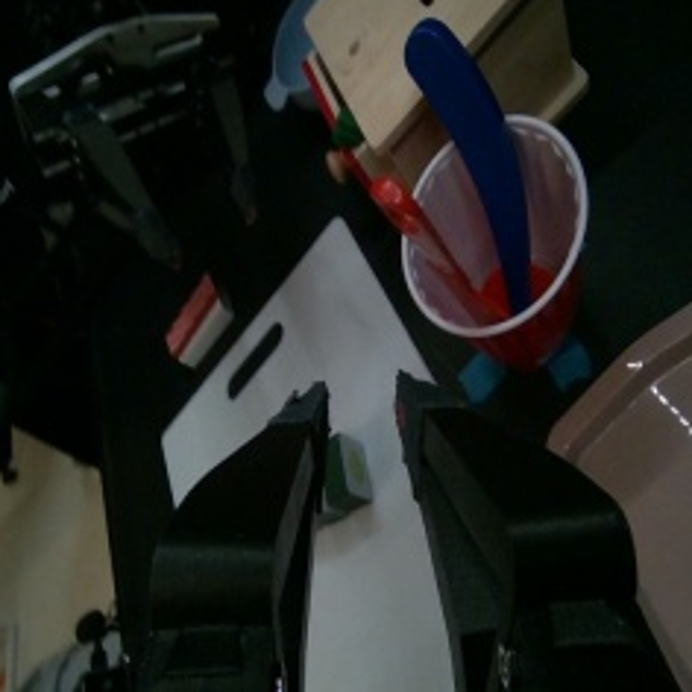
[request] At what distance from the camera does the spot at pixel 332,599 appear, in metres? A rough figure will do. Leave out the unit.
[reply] 0.36
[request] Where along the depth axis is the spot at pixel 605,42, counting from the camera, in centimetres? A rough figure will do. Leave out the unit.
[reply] 37
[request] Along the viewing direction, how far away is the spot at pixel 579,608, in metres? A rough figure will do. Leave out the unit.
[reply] 0.07
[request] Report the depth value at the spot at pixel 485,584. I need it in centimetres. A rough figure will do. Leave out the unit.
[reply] 11
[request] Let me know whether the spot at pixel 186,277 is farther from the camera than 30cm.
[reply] Yes.
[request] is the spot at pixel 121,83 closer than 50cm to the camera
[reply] Yes.
